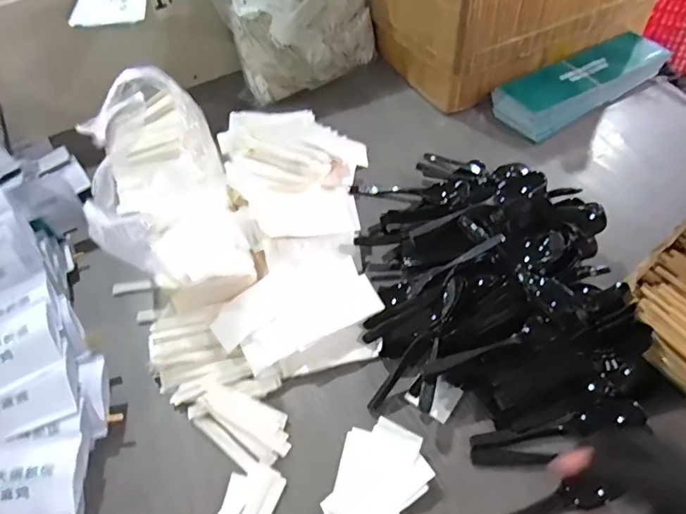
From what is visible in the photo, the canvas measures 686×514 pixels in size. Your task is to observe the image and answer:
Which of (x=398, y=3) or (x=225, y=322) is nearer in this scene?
(x=225, y=322)

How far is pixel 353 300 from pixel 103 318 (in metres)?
0.291

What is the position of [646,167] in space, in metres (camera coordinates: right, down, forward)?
(0.417, -0.123, 0.690)

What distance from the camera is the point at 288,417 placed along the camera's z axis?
0.495 m

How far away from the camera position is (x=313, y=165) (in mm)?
645

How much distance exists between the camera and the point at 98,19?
2.122ft

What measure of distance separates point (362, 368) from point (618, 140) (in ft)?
1.712

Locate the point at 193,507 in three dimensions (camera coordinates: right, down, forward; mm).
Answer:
(-135, 225, 452)

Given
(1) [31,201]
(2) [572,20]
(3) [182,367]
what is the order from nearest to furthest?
1. (3) [182,367]
2. (1) [31,201]
3. (2) [572,20]

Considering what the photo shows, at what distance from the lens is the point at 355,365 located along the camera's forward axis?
0.527m

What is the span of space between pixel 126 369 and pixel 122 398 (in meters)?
0.033

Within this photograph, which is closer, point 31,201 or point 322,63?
point 31,201

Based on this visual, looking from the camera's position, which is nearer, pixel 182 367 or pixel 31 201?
pixel 182 367

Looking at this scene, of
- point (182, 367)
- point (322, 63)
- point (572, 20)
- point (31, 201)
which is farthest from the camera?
point (322, 63)

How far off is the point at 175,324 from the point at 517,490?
37.4 centimetres

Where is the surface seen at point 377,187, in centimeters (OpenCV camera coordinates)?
(4.7, -9.5, 68.6)

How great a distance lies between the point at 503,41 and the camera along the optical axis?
0.697 metres

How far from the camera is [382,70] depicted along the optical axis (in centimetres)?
89.4

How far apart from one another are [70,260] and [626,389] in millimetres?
644

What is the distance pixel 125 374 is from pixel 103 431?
0.070 m

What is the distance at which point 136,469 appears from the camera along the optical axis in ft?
1.564

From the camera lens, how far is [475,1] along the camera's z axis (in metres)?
0.638

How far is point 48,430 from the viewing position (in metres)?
0.464
